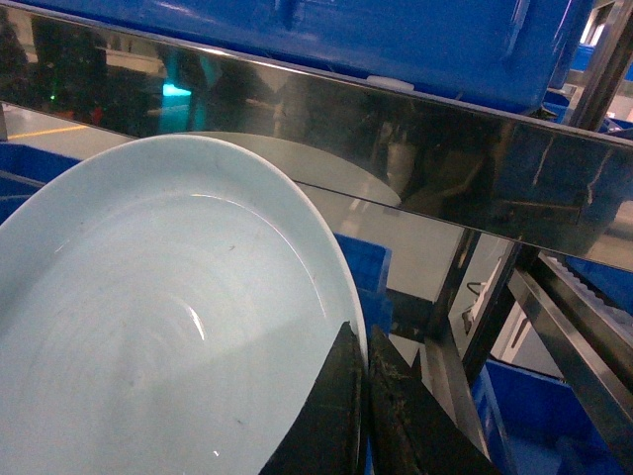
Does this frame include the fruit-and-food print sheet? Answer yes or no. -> no
